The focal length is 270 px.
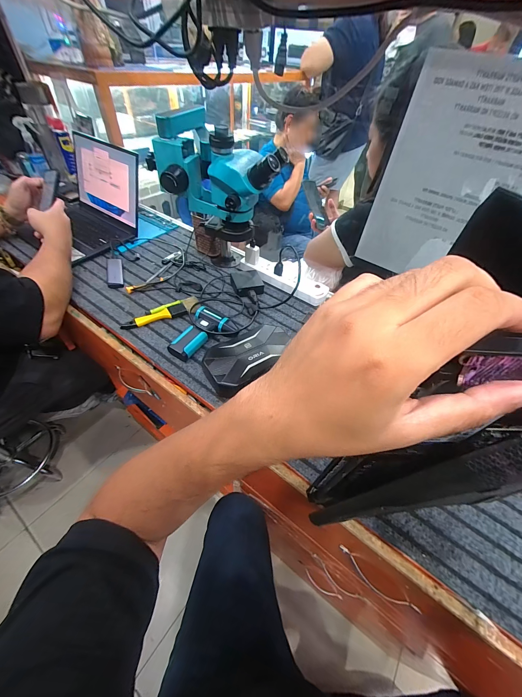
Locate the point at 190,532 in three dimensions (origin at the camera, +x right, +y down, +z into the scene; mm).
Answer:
(-246, 645, 947)

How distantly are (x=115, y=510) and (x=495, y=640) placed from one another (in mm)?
473

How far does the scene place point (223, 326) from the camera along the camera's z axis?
1.957ft

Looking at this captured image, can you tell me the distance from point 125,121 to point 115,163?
1.125 meters

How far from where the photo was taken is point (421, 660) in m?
0.784

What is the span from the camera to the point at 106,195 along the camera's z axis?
0.886 meters

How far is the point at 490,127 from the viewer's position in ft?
1.306

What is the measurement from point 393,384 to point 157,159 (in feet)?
2.298

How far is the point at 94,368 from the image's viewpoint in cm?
93.4

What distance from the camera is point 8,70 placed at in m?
0.935

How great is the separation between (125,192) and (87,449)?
1048 mm

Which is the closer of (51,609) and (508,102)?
(51,609)

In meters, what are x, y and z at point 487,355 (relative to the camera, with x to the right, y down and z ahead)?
(0.114, 0.003, 0.135)

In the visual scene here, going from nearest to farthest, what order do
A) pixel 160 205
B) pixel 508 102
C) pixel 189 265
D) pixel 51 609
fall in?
pixel 51 609 → pixel 508 102 → pixel 189 265 → pixel 160 205

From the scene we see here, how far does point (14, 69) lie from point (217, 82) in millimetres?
1105

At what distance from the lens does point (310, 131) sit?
5.696 feet

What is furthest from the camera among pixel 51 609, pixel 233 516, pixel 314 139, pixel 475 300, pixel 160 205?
pixel 314 139

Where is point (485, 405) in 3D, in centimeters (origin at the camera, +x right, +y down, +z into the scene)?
(10.5, 2.7, 12.5)

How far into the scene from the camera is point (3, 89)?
976mm

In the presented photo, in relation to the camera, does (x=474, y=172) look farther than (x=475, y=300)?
Yes

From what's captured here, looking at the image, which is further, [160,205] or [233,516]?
[160,205]

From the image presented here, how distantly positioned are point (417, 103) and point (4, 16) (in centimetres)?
135.8

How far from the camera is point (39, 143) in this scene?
3.262 feet
